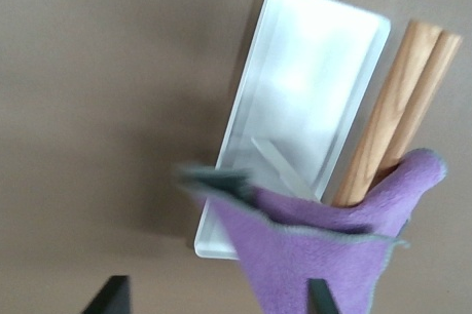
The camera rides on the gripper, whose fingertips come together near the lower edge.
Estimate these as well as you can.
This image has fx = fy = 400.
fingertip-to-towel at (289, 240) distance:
72 millimeters.
